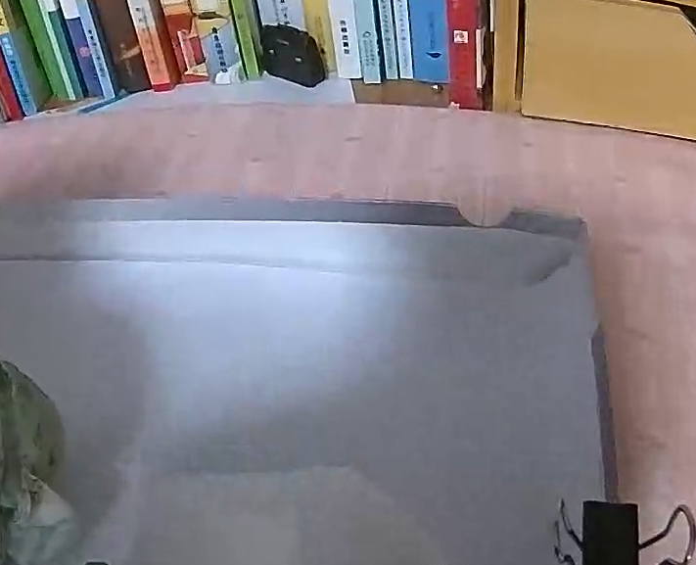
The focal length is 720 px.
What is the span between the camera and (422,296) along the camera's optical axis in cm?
27.1

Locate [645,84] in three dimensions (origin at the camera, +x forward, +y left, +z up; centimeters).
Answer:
(33.3, -14.7, 10.2)

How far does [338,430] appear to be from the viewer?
23.2cm

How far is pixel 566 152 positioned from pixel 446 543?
0.701 ft

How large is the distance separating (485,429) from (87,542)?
0.131m

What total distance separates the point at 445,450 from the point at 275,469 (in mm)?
54

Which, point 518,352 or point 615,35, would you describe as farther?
point 615,35

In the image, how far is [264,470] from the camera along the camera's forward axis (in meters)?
0.223

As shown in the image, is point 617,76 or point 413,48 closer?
point 617,76

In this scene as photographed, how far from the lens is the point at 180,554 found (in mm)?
202

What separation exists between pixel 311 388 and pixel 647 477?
0.116m

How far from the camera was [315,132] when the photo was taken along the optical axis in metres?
0.370

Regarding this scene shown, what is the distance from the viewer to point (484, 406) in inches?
9.27

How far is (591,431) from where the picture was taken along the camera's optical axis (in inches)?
8.00

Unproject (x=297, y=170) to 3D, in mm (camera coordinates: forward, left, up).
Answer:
(346, 23, 53)

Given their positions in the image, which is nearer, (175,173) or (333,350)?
(333,350)

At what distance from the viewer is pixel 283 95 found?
1.371ft

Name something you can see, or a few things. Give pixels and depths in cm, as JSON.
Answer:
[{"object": "black binder clip", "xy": [615, 555], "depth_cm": 16.4}]
